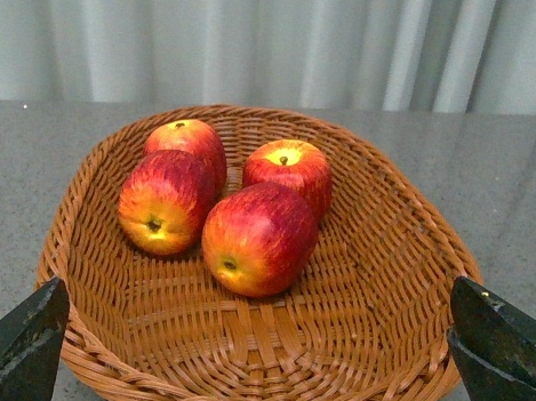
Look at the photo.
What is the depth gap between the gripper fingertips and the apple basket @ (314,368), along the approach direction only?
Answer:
Roughly 8.9 cm
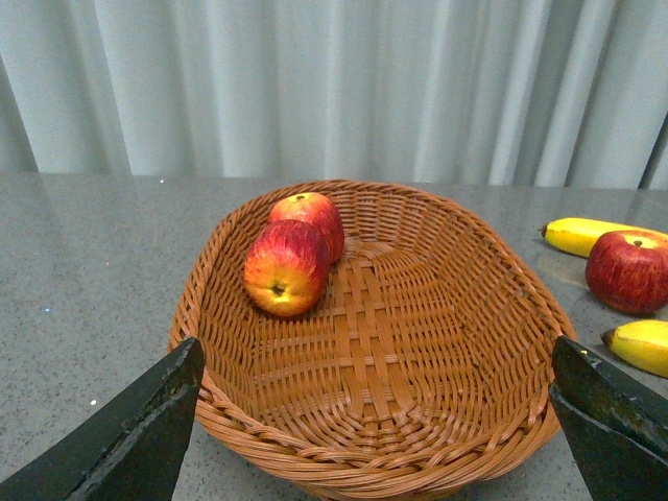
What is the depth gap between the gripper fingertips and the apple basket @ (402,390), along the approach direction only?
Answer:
Roughly 11.1 cm
